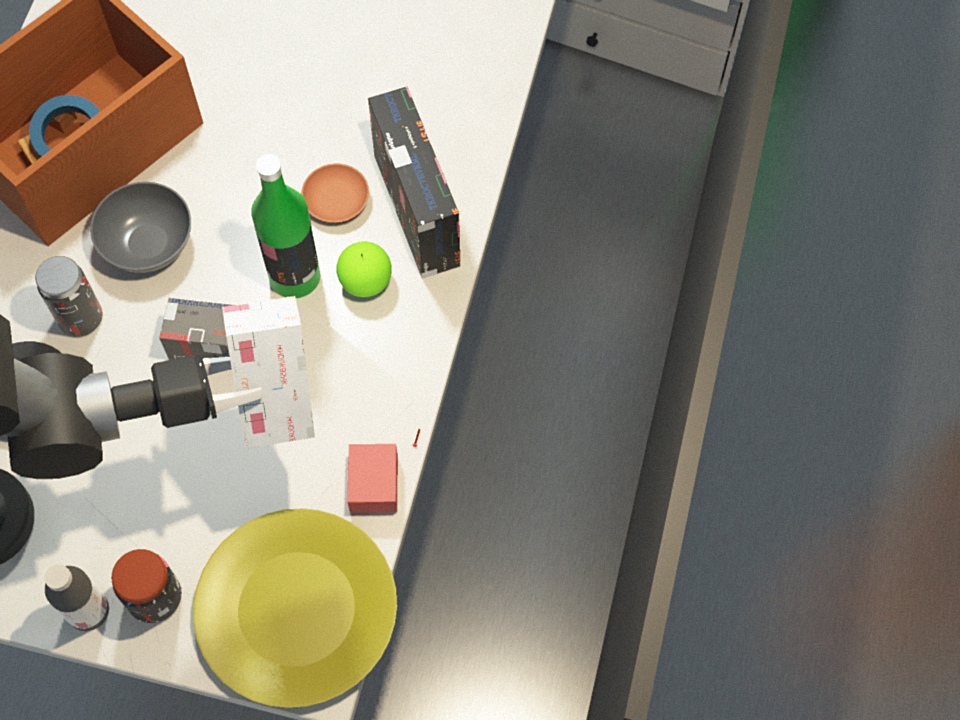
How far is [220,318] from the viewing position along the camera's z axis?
2.05m

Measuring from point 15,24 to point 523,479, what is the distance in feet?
5.33

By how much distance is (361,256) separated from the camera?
2087 mm

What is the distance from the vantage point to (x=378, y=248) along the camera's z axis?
6.909ft

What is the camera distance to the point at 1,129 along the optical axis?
2228mm

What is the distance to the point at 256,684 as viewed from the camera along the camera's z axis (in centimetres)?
190.0

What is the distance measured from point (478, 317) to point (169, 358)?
1166mm

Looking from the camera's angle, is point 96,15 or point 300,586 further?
point 96,15

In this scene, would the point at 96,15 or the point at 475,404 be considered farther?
the point at 475,404

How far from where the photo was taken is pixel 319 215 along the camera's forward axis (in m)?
2.19

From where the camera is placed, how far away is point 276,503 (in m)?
2.02

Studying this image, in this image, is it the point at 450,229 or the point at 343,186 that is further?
the point at 343,186

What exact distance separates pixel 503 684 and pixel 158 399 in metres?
1.34

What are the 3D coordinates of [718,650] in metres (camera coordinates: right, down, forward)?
(0.460, 0.560, 2.881)

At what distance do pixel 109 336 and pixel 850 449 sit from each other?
5.254ft

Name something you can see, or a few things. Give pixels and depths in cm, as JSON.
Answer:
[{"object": "bowl", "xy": [335, 192], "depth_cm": 221.3}, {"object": "jar", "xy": [146, 585], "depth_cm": 186.4}]

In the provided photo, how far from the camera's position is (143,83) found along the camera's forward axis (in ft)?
6.87

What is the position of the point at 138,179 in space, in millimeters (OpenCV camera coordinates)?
(-509, -269, 2226)
